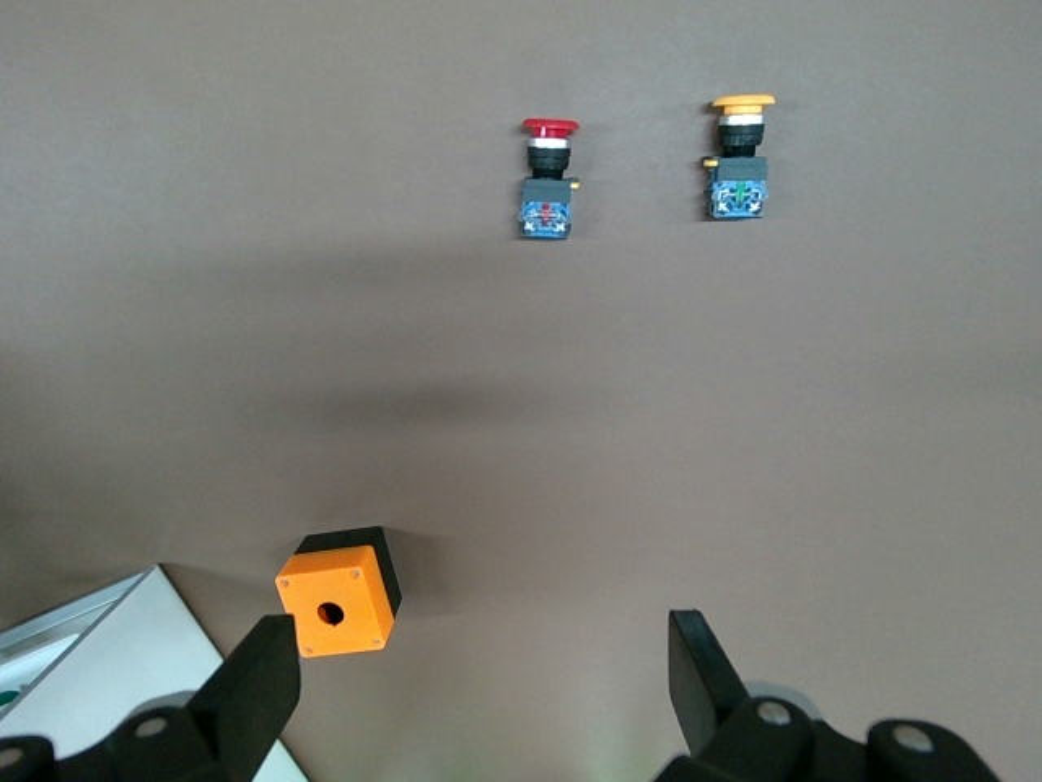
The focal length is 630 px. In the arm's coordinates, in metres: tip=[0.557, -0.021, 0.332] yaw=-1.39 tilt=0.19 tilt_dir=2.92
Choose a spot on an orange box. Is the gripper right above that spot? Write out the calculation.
Orange box: at (334, 597)
Going straight down, the gripper lands at: (539, 343)
Offset right in the image ≈ -0.159 m
Offset up in the image ≈ -0.191 m
Image right, in the arm's axes = (cos(yaw), sin(yaw)) = (cos(-1.39), sin(-1.39)) = (0.180, -0.984)
Image up, in the arm's axes = (-sin(yaw), cos(yaw)) = (0.984, 0.180)
Move = offset right × image right + offset up × image up = -0.159 × (0.180, -0.984) + (-0.191) × (0.984, 0.180) = (-0.217, 0.122) m
New position = tip + move = (0.557, -0.021) + (-0.217, 0.122) = (0.340, 0.101) m
Length of the move = √((-0.217)² + 0.122²) = 0.249 m
Lined up (within 0.02 m)? 0.249 ≥ 0.02, so no
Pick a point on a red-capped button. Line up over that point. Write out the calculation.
Red-capped button: at (549, 176)
Going straight down, the gripper lands at: (539, 343)
Offset right in the image ≈ 0.008 m
Offset up in the image ≈ 0.121 m
Image right, in the arm's axes = (cos(yaw), sin(yaw)) = (cos(-1.39), sin(-1.39)) = (0.180, -0.984)
Image up, in the arm's axes = (-sin(yaw), cos(yaw)) = (0.984, 0.180)
Move = offset right × image right + offset up × image up = 0.008 × (0.180, -0.984) + 0.121 × (0.984, 0.180) = (0.121, 0.014) m
New position = tip + move = (0.557, -0.021) + (0.121, 0.014) = (0.678, -0.007) m
Length of the move = √(0.121² + 0.014²) = 0.122 m
Lined up before moving (within 0.02 m)? 0.122 ≥ 0.02, so no
